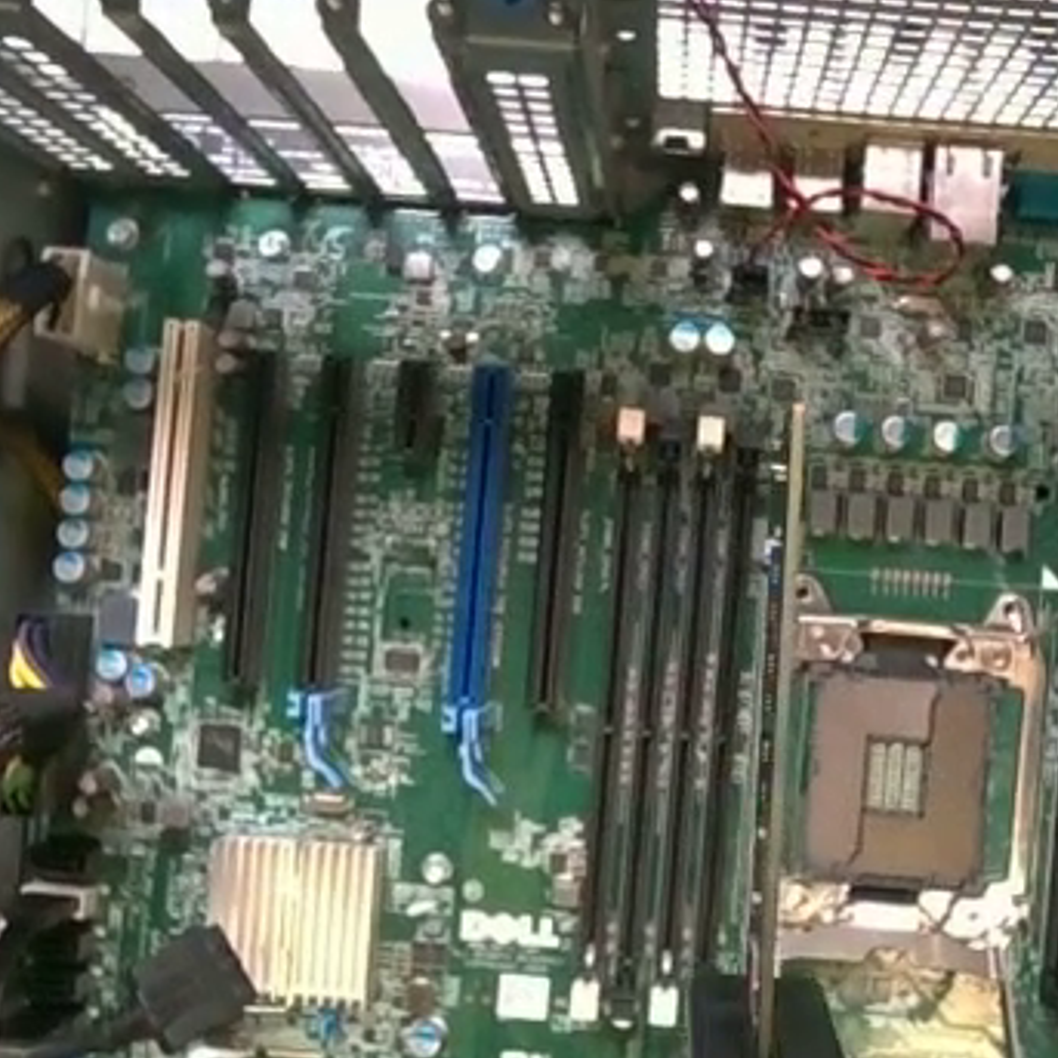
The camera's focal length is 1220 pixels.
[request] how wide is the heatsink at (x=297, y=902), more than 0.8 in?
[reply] yes
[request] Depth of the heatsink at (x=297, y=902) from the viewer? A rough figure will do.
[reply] 13 in
